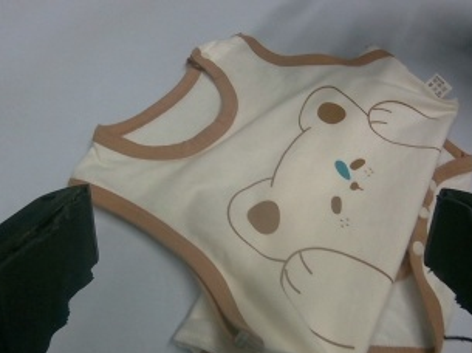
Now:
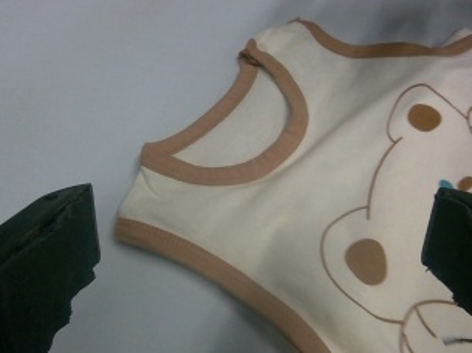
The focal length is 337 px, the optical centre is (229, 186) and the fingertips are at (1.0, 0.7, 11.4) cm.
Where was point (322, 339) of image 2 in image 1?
[220, 271]
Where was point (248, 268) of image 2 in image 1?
[170, 220]
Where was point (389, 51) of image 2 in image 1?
[309, 61]
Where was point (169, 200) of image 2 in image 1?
[113, 168]
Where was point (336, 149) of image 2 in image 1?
[254, 134]
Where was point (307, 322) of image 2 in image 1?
[209, 259]
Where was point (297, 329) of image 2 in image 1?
[199, 261]
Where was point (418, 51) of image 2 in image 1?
[332, 61]
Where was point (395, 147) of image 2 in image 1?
[303, 135]
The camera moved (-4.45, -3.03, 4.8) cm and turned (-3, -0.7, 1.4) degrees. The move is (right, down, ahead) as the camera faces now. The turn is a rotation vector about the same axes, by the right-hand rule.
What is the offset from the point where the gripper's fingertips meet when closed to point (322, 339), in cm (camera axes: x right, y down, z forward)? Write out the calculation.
Same point in image 1: (220, 271)
Lens distortion: small
Without the rotation = (220, 271) rotated by (3, 0.7, -1.4) degrees = (226, 253)
Shift in x = 226 - 322 = -96 px
Pixels from centre = 226 - 229 = -3 px
Depth = (focal length * move right - pixels from centre * move ahead) / shift = (337 * (-4.45) - (-3) * 4.8) / (-96) = (-1499.65 - (-14.4)) / (-96) = -1485.25 / (-96) = 15.5 cm
Right of the camera = (x - centre x) * depth / focal length = (322 - 229) * 15.5 / 337 = 4.3 cm
Down from the camera = (y - centre y) * depth / focal length = (339 - 186) * 15.5 / 337 = 7.0 cm
Offset = (right, down, depth) - fingertips = (4.3, 7.0, 15.5) - (1.0, 0.7, 11.4) = (3.3, 6.3, 4.1) cm
Would closing now pinch that exact spot? no
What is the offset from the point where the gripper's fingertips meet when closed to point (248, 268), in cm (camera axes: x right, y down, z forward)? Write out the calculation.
Same point in image 1: (170, 220)
Lens distortion: small
Without the rotation = (170, 220) rotated by (3, 0.7, -1.4) degrees = (175, 204)
Shift in x = 175 - 248 = -73 px
Pixels from centre = 175 - 229 = -54 px
Depth = (focal length * move right - pixels from centre * move ahead) / shift = (337 * (-4.45) - (-54) * 4.8) / (-73) = (-1499.65 - (-259.2)) / (-73) = -1240.45 / (-73) = 17.0 cm
Right of the camera = (x - centre x) * depth / focal length = (248 - 229) * 17.0 / 337 = 1.0 cm
Down from the camera = (y - centre y) * depth / focal length = (268 - 186) * 17.0 / 337 = 4.1 cm
Offset = (right, down, depth) - fingertips = (1.0, 4.1, 17.0) - (1.0, 0.7, 11.4) = (0.0, 3.4, 5.6) cm
Would closing now pinch that exact spot? no
